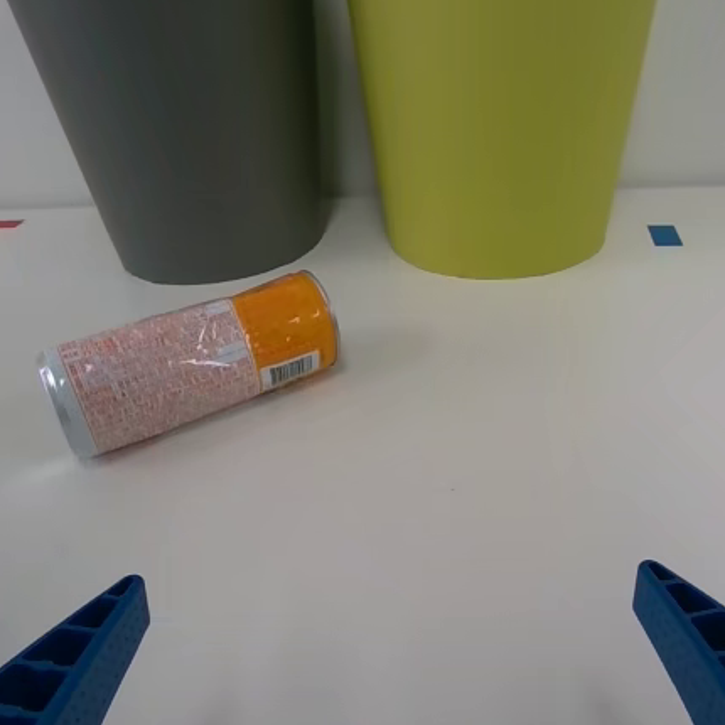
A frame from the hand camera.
Edge to edge, the can at x=150, y=378 spans 5 centimeters.
Comparing the can at x=150, y=378 with the round tapered gray bin at x=179, y=44, the object at greater depth is the round tapered gray bin.
Taking its longest dimension, the can at x=150, y=378 measures about 13 centimeters.
The round yellow-green bin at x=499, y=44 appears at a camera distance of 34 centimeters.
